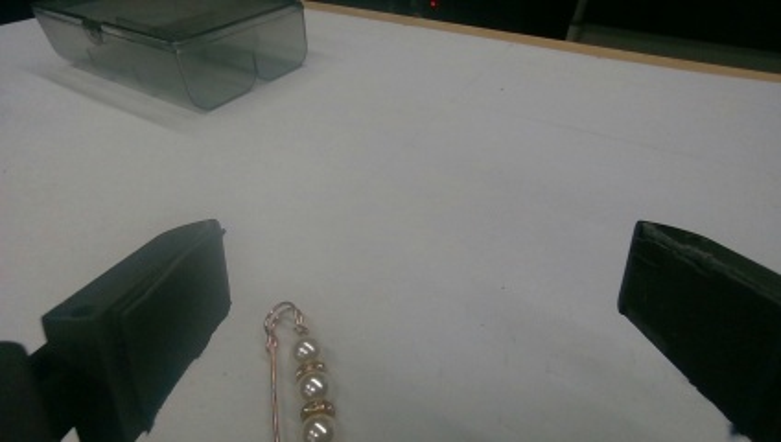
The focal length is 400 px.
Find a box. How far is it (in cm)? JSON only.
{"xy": [188, 50], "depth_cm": 25.2}
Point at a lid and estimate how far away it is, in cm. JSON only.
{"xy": [172, 21], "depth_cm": 27.6}
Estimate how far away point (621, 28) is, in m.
1.452
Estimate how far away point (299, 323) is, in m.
0.151
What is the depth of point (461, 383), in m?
0.135
